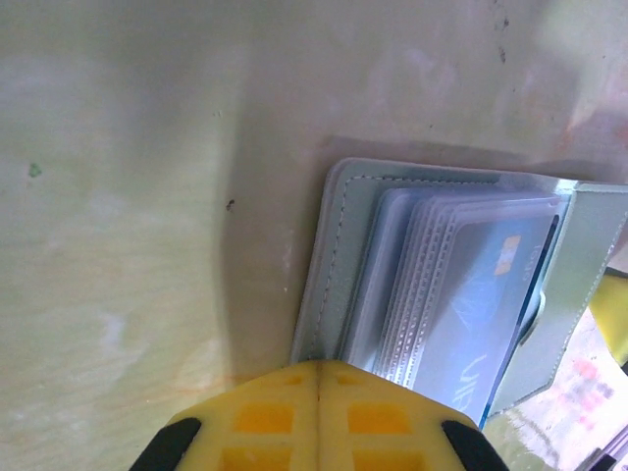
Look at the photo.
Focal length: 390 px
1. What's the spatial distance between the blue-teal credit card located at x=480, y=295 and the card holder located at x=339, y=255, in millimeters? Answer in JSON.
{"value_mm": 48}
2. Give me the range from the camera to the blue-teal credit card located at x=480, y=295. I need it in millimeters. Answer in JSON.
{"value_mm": 107}
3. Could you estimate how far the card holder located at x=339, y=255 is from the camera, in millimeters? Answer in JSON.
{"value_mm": 84}
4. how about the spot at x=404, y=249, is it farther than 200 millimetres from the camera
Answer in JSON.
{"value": false}
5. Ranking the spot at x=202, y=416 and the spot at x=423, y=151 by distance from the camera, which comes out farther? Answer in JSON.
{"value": "spot at x=423, y=151"}
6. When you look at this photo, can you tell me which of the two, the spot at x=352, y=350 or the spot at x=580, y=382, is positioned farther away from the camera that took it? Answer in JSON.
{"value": "spot at x=580, y=382"}
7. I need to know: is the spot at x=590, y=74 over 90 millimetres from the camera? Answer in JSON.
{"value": true}
